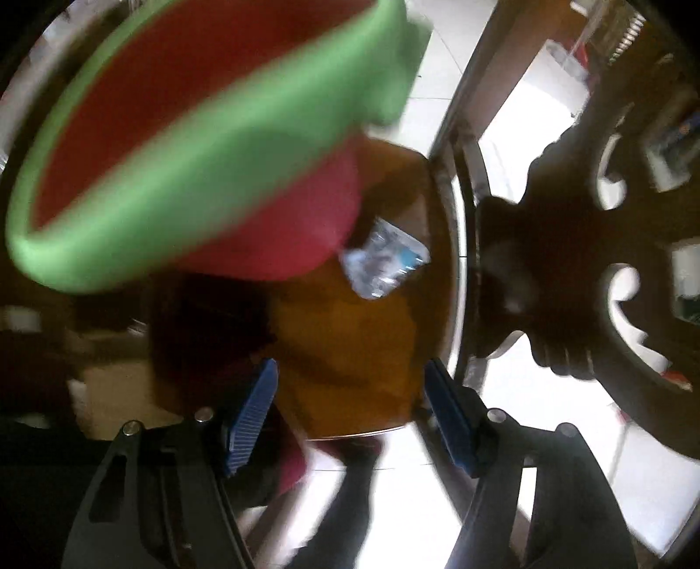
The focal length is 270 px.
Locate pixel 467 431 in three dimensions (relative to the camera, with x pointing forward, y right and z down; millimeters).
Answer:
(68, 35, 40)

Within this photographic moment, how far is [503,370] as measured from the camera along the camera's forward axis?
1.781 feet

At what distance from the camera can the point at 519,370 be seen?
0.539 m

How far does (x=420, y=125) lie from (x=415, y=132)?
0.118ft

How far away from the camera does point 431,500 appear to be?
555 millimetres

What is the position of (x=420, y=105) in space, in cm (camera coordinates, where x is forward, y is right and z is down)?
(68.6, 22.2, -61.1)

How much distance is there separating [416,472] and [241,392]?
670 millimetres

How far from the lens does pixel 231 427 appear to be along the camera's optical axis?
6.8 centimetres

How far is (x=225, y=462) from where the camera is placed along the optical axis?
57mm

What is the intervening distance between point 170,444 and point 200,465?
14 millimetres

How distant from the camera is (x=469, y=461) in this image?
59mm

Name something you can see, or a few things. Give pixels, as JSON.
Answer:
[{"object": "amber-brown wooden seat", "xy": [350, 342]}]

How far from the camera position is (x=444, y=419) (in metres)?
0.083

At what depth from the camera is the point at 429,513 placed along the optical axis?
550 mm
